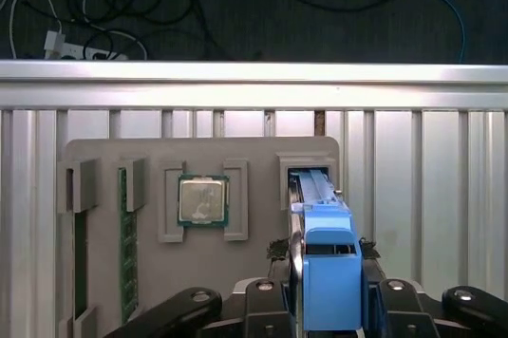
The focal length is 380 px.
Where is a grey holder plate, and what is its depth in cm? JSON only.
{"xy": [143, 158], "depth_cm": 27.9}
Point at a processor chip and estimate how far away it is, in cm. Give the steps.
Location: (201, 200)
Endpoints: (178, 200), (227, 200)
Span in pixels = 227 − 178 = 49 px
True span ≈ 3.6 cm
Distance = focal length × true span / span in pixels = 380 × 3.6 / 49 = 27.9 cm
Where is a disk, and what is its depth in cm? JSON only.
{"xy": [323, 215], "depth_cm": 15.3}
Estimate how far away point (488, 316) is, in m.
0.10
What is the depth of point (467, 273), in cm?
30.6
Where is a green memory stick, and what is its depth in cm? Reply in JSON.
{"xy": [126, 238], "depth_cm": 26.2}
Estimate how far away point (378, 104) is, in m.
0.30
